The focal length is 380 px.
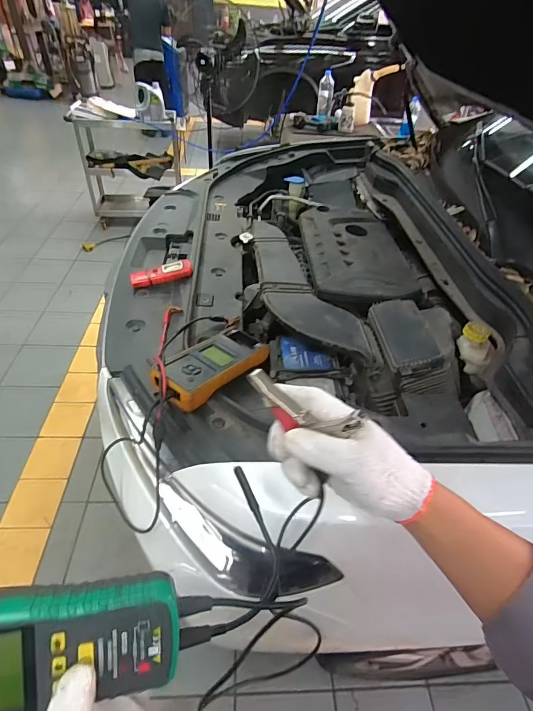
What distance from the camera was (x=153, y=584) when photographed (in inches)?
11.55

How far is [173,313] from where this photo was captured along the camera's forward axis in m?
0.939

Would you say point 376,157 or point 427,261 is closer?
point 427,261

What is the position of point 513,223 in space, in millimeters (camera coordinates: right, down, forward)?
(725, -387, 1118)

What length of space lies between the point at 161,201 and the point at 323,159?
827mm

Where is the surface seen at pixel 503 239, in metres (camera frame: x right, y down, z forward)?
(0.694, -0.341, 1.116)

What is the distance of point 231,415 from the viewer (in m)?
0.692

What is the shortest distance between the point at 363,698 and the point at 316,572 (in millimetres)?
1027

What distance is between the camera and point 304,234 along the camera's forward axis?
1405 millimetres

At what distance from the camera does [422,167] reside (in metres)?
1.713

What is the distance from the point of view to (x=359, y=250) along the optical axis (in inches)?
52.75

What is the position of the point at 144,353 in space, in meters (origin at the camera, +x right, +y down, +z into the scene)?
(-0.270, -0.005, 0.840)

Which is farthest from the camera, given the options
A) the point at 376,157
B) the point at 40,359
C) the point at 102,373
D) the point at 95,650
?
the point at 40,359

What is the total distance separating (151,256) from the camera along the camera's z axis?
1.195m

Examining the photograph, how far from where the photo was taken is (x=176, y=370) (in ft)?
2.245

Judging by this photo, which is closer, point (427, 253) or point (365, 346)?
point (365, 346)

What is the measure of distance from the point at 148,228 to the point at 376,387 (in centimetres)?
91.8

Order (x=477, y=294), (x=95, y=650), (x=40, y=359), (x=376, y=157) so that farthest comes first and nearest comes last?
(x=40, y=359), (x=376, y=157), (x=477, y=294), (x=95, y=650)

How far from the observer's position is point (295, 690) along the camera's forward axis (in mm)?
1210

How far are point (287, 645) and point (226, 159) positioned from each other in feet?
5.771

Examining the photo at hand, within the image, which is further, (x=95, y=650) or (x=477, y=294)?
(x=477, y=294)

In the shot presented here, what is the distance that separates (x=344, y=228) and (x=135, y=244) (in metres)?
0.756

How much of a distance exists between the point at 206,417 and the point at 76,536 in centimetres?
120.9
